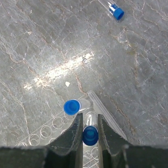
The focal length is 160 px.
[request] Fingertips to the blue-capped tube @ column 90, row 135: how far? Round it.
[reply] roughly 3 cm
